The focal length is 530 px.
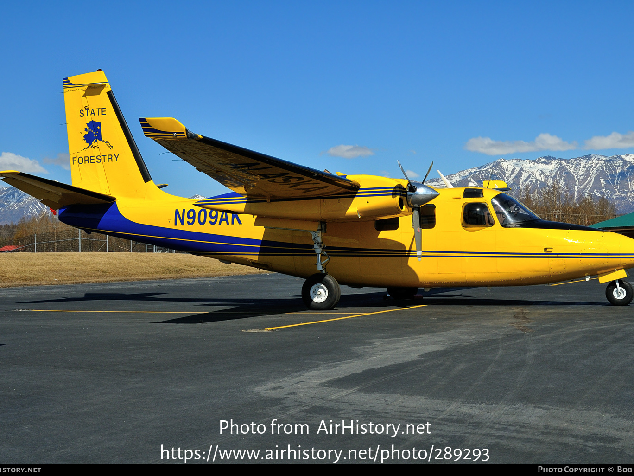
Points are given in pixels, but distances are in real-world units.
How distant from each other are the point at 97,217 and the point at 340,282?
330 inches

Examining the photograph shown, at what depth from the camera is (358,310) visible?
15.0m

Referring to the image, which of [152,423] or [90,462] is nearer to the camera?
[90,462]

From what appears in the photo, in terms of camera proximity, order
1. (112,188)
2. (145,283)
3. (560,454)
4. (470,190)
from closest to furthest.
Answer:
(560,454)
(470,190)
(112,188)
(145,283)

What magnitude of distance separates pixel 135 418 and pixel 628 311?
11.9 metres

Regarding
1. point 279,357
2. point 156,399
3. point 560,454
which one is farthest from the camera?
point 279,357

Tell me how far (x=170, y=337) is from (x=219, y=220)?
289 inches

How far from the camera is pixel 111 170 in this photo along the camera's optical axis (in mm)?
18278

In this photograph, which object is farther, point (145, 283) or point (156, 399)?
point (145, 283)

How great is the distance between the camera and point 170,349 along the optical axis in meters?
8.94

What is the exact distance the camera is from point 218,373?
7028 millimetres

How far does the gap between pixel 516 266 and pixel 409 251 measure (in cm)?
291

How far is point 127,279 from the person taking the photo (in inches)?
1431

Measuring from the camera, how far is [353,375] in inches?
264

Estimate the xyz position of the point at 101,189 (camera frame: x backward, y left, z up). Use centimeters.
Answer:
(-1830, 732, 165)

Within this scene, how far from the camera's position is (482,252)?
14.6 metres

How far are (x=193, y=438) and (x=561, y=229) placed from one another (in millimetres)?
12543

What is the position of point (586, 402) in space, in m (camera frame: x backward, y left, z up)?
(-5.26, -2.68, -1.63)

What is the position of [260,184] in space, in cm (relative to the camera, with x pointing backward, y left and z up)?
(-1417, 150, 142)

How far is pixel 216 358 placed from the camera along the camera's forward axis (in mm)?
8015

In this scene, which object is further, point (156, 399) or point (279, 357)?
point (279, 357)

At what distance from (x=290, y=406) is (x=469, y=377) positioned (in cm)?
235

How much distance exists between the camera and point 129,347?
361 inches
